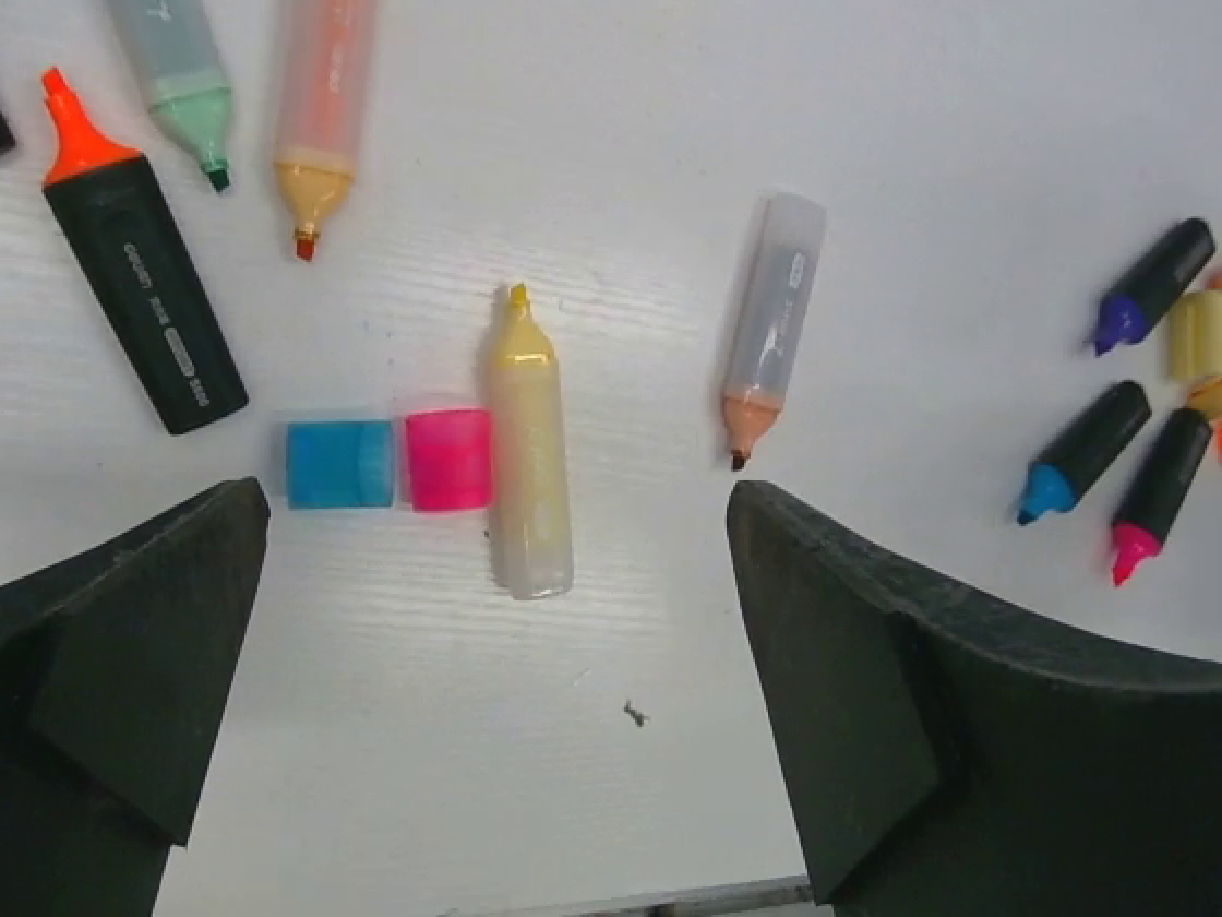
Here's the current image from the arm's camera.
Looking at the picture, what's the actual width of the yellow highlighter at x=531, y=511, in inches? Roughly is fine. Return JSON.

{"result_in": 1}

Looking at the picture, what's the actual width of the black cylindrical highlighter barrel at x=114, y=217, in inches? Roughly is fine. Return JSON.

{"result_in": 1}

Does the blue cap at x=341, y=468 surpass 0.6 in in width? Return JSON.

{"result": true}

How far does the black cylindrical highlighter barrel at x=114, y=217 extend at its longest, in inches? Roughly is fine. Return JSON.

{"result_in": 3}

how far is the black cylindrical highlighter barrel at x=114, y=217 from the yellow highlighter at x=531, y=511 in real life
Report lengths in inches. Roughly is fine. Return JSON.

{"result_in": 6}

